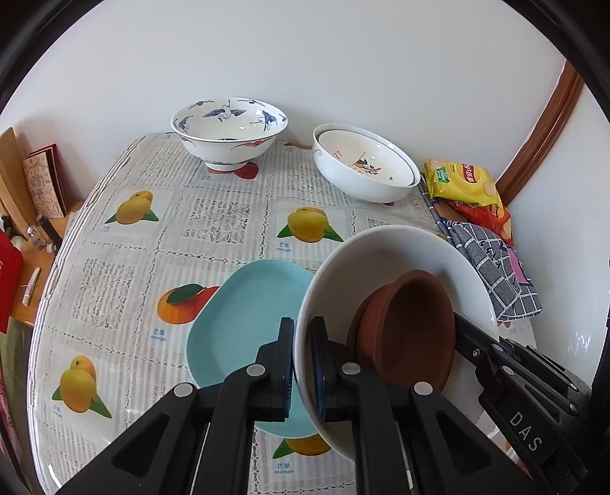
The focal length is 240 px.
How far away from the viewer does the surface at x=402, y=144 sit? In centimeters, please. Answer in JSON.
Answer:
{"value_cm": 44.7}
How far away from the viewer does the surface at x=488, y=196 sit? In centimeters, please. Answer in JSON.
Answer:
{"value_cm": 36.0}
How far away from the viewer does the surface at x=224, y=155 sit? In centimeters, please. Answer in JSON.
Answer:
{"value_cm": 27.7}
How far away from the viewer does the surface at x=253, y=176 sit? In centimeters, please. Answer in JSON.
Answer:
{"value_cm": 34.5}
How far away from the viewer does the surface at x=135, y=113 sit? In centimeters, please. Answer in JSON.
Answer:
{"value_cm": 31.6}
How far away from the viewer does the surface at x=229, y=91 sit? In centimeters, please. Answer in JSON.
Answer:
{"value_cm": 33.2}
